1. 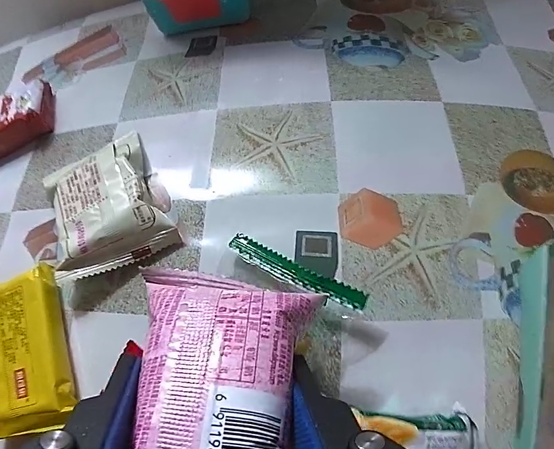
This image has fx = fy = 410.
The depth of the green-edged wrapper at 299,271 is 17 centimetres.
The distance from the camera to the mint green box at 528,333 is 14 centimetres.
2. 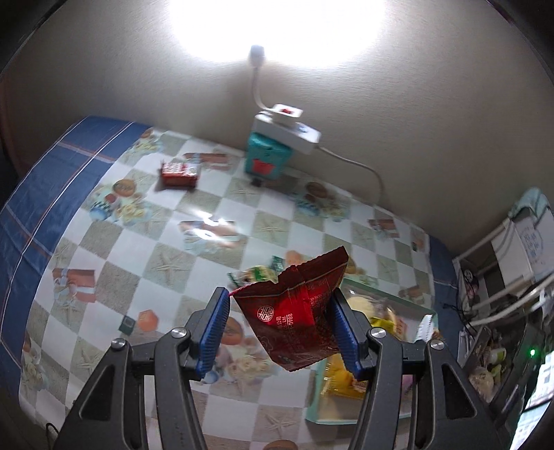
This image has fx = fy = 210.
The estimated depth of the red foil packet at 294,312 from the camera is 10 centimetres.
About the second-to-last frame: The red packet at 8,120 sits 22 centimetres from the camera.
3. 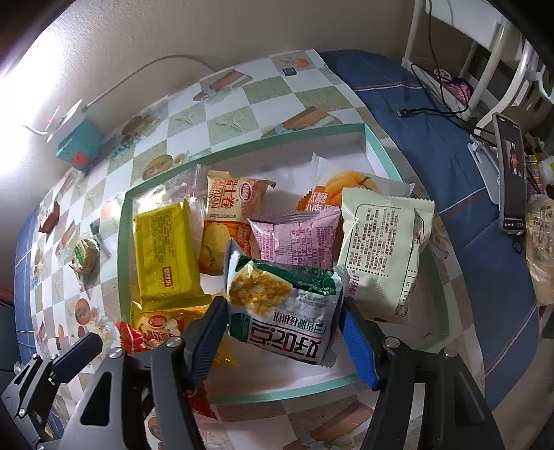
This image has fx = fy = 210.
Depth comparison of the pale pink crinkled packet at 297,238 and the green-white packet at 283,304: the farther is the pale pink crinkled packet.
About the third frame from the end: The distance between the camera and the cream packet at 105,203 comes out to 19 centimetres.
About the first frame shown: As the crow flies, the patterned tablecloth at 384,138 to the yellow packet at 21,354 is 21 centimetres.
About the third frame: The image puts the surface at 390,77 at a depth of 26 centimetres.
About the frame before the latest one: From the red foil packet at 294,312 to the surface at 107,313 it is 26 centimetres.
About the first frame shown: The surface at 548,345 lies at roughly 12 centimetres from the camera.
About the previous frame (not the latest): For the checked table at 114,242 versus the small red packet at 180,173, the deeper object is the small red packet.
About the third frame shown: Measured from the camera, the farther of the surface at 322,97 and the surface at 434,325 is the surface at 322,97.
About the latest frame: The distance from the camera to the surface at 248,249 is 16 centimetres.
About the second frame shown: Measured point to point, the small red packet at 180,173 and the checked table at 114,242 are 16 centimetres apart.
